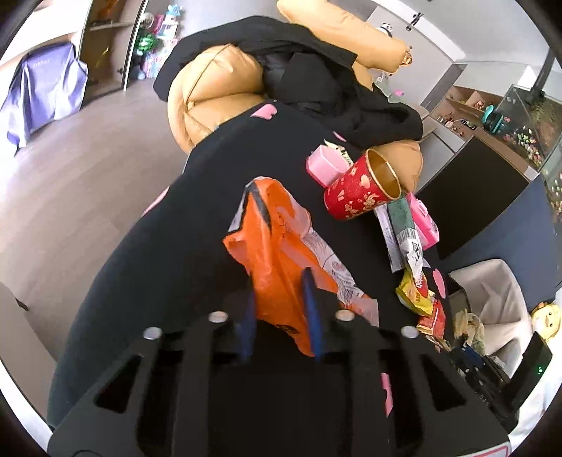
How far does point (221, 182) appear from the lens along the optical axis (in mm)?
207

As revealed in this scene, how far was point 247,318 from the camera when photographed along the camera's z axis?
80 mm

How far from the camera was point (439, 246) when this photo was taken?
0.581 m

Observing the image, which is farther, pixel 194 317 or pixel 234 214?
pixel 234 214

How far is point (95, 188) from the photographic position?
2.080ft

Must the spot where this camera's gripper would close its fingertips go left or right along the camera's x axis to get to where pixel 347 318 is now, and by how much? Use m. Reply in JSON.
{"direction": "right", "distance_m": 0.027}

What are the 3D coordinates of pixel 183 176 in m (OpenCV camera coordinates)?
(-0.091, -0.045, 0.189)

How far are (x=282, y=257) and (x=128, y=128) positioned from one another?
1267 mm

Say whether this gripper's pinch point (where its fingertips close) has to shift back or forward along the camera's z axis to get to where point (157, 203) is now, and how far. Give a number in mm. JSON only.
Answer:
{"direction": "forward", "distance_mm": 29}

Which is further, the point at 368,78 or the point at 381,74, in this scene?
the point at 381,74

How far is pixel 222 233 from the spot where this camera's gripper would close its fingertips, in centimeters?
7.0

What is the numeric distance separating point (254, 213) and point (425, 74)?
4682 millimetres

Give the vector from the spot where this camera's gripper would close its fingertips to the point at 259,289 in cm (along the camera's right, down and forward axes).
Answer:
(-1.0, -0.2, -2.5)

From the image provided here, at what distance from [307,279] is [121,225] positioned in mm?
782

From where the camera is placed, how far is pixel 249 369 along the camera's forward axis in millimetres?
123

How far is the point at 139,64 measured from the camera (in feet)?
3.718

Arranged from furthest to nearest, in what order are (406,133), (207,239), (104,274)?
(406,133), (207,239), (104,274)

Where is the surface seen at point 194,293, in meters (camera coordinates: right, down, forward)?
(-0.058, 0.048, 0.136)

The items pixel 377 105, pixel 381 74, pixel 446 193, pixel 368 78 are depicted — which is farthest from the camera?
pixel 381 74

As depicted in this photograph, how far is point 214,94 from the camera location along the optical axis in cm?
40.2

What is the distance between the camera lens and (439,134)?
2.002 metres

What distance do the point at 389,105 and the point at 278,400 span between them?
0.717 m

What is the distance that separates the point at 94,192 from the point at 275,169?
0.827m

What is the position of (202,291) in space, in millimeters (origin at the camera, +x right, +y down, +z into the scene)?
(-54, 48, 140)

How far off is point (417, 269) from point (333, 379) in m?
0.194

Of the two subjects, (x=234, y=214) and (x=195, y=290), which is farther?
(x=234, y=214)

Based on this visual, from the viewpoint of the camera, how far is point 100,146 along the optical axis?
745 mm
